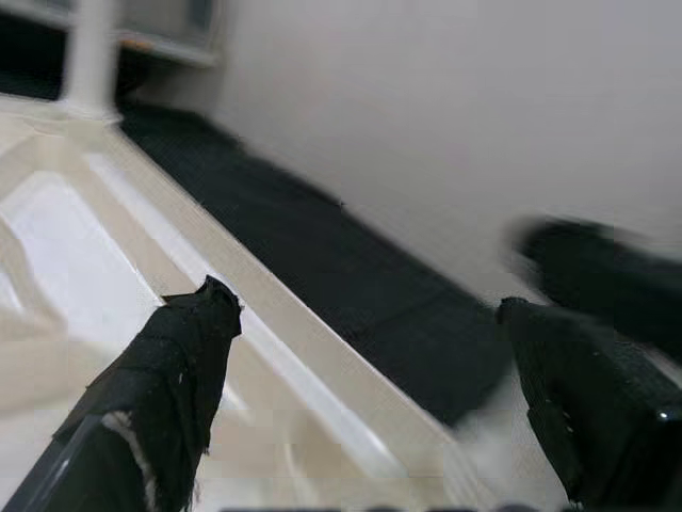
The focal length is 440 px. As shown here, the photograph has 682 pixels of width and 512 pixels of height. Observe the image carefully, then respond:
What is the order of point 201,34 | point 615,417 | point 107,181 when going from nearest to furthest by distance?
point 615,417, point 107,181, point 201,34

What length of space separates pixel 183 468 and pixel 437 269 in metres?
0.503

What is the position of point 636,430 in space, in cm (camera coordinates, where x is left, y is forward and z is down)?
(-4.2, 6.1, 2.4)

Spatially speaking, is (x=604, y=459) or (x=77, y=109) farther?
(x=77, y=109)

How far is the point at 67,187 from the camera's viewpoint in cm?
33.0

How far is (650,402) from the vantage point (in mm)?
60

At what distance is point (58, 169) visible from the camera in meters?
0.341

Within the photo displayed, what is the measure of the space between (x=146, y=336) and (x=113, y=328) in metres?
0.185

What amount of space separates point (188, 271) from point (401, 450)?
177 mm

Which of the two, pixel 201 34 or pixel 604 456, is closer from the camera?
pixel 604 456

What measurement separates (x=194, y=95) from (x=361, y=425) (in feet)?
2.445

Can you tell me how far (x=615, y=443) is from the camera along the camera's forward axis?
0.064 m

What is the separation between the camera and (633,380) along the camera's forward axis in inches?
2.50

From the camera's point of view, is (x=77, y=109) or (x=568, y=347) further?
(x=77, y=109)

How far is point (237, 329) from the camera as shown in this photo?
10.1 centimetres

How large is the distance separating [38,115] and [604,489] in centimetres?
45.6

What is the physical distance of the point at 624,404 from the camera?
2.48 inches

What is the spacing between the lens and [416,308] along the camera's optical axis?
1.438 feet

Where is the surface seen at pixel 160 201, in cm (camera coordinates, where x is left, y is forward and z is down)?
(14.6, 34.6, -4.8)

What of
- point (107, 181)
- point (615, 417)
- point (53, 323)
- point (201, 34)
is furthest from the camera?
point (201, 34)

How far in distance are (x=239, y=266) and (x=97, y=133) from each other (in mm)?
209

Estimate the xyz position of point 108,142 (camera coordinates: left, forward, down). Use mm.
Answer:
(214, 393, -108)

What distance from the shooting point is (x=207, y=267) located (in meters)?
0.299
